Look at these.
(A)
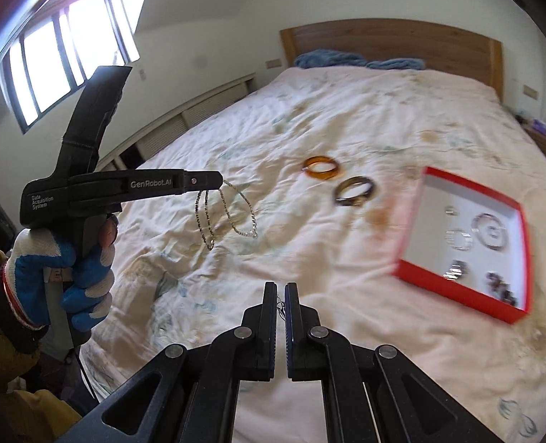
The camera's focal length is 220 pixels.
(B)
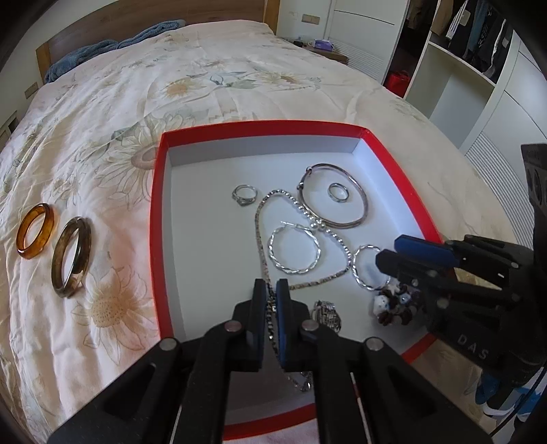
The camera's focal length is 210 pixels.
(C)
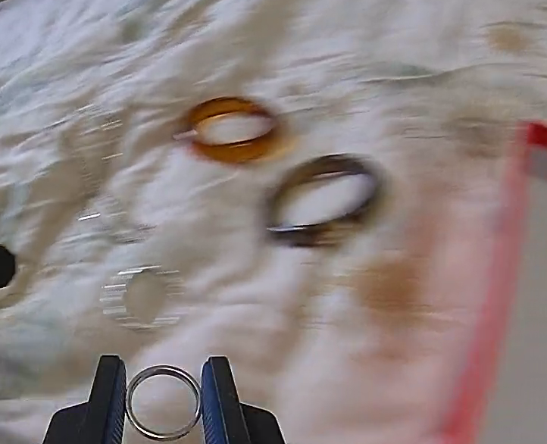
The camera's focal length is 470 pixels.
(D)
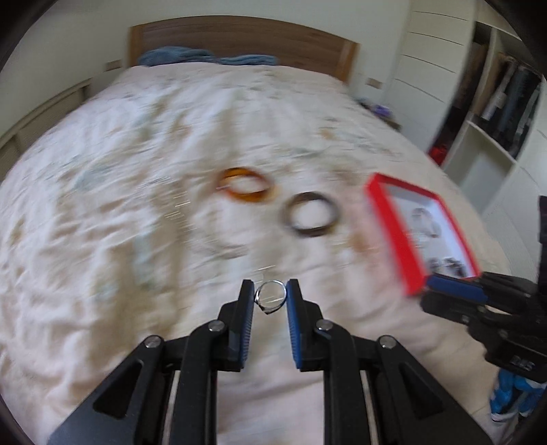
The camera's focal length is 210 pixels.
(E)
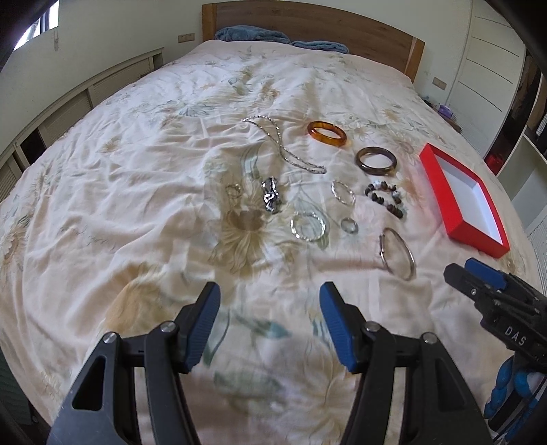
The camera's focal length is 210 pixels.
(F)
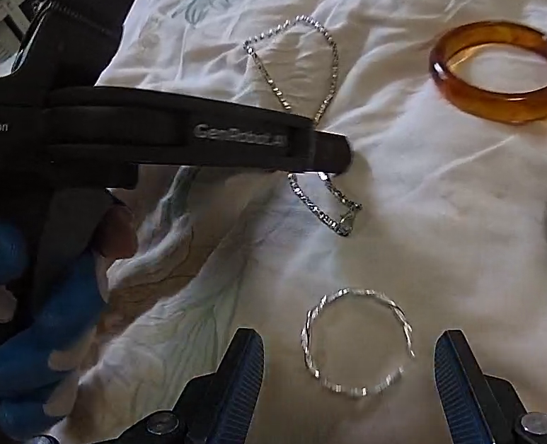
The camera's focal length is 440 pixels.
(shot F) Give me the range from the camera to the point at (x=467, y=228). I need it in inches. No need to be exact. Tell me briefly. 6 inches.
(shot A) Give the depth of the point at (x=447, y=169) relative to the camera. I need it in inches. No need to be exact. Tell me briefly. Looks like 13 inches.
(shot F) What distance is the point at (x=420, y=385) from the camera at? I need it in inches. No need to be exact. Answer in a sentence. It's 5 inches away.
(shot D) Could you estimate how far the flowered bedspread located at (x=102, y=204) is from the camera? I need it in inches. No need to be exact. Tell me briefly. 8 inches from the camera.
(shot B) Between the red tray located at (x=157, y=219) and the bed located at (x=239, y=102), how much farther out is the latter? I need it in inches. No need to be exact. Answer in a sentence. That's about 5 inches.
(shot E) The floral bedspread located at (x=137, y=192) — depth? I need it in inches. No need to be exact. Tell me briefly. Estimated at 9 inches.
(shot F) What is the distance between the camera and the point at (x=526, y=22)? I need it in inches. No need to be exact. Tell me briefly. Somewhere near 8 inches.
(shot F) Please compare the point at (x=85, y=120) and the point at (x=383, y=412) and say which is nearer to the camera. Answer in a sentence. The point at (x=85, y=120) sits closer.
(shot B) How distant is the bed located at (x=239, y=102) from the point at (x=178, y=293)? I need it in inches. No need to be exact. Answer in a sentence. The distance is about 10 inches.
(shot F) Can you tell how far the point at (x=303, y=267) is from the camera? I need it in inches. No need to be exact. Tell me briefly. About 7 inches from the camera.
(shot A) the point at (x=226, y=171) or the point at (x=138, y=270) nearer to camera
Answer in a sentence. The point at (x=138, y=270) is the nearer one.
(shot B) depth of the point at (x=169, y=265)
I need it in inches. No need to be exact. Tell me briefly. Roughly 5 inches.
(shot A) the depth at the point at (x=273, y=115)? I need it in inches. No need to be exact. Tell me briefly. Approximately 31 inches.
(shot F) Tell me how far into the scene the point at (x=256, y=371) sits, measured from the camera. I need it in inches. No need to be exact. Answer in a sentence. The camera is 5 inches from the point at (x=256, y=371).
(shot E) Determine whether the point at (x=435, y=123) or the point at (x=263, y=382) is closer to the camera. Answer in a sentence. The point at (x=263, y=382) sits closer.
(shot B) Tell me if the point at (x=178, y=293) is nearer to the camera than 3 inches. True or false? false
